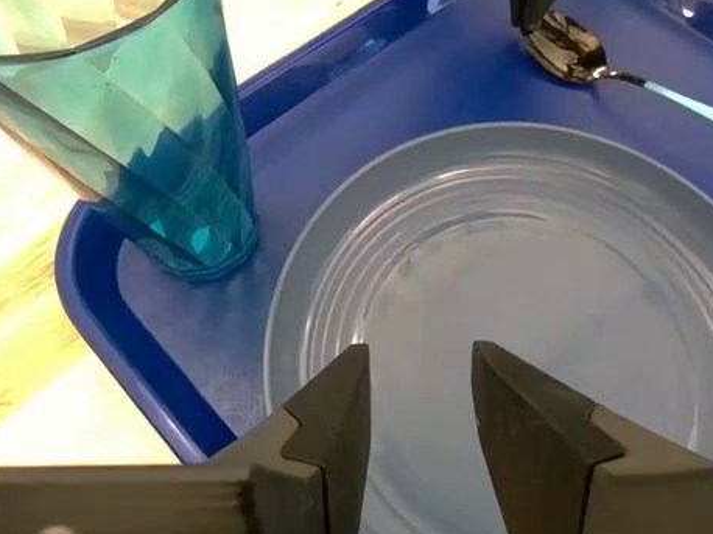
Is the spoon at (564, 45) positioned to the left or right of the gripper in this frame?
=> right
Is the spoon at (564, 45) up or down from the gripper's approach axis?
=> up
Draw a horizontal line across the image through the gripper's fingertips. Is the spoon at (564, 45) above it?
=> yes
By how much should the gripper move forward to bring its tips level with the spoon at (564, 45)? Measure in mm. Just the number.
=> 272
